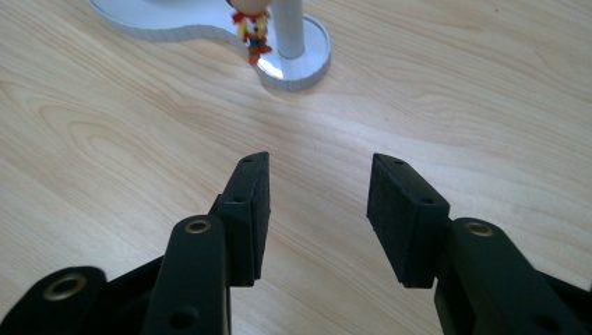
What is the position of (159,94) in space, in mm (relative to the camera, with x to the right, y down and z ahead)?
(-106, -57, 236)

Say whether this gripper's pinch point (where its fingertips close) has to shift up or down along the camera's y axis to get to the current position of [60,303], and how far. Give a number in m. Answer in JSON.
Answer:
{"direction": "down", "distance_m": 0.017}

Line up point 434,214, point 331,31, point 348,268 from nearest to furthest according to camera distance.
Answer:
point 434,214 < point 348,268 < point 331,31

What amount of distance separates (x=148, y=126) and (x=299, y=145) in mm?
115

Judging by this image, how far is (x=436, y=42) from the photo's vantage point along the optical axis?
23.8 cm

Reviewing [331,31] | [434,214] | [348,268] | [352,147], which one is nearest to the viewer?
[434,214]

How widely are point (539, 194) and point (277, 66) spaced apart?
0.662ft

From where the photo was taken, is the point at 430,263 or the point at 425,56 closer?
the point at 430,263

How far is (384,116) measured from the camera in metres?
0.223

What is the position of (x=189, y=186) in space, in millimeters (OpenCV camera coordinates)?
(-75, 14, 215)

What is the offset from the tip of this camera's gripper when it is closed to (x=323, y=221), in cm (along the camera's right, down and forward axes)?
(1.0, 3.0, 9.3)

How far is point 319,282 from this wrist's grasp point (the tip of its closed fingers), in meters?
0.107

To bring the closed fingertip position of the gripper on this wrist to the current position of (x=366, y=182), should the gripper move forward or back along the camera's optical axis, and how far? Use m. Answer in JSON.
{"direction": "forward", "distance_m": 0.098}

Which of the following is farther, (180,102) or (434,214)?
(180,102)

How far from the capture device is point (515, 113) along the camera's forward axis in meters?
0.219

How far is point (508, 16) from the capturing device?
0.241m

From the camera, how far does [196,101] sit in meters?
0.233

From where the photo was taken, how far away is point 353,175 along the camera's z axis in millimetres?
212

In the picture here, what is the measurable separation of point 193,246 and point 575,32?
318 millimetres

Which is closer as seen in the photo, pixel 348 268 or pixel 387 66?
pixel 348 268

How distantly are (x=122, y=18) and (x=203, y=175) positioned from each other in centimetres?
14.5

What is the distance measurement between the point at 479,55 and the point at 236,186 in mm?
237

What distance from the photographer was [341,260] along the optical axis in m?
0.198

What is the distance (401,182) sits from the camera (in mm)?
85

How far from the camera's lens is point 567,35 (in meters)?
0.234

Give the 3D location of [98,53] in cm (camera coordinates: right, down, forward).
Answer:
(-16.2, -9.3, 24.8)
